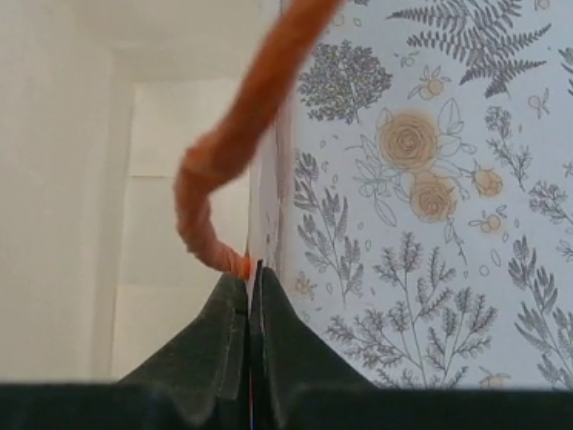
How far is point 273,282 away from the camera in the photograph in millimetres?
133

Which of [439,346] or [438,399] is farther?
[439,346]

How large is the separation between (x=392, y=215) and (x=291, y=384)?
32.3 centimetres

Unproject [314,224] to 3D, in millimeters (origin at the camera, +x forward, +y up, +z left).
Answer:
(392, -6, -18)

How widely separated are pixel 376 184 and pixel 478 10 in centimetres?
14.5

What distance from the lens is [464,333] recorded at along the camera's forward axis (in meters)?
0.38

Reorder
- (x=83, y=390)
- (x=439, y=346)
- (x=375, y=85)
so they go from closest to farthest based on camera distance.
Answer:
(x=83, y=390) < (x=439, y=346) < (x=375, y=85)

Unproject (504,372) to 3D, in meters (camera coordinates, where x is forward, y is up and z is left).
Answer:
(0.379, -0.096, -0.134)

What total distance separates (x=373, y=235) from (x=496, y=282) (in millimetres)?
83

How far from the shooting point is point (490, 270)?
39.0 cm

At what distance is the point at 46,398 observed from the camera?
34 millimetres

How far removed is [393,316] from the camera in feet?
1.26

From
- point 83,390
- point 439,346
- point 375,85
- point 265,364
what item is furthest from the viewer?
point 375,85

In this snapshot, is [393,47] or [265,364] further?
[393,47]

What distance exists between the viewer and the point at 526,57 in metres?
0.42

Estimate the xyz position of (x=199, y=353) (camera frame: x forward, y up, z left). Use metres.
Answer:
(0.092, -0.021, 0.013)

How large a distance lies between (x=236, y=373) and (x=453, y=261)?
32.6 centimetres

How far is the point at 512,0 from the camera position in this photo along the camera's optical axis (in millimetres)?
424

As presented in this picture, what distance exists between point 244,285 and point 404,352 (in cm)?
27.1

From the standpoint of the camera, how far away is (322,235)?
39.1 cm

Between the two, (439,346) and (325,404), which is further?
(439,346)

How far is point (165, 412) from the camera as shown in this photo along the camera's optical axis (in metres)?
0.04

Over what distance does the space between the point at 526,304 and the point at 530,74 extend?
0.506ft
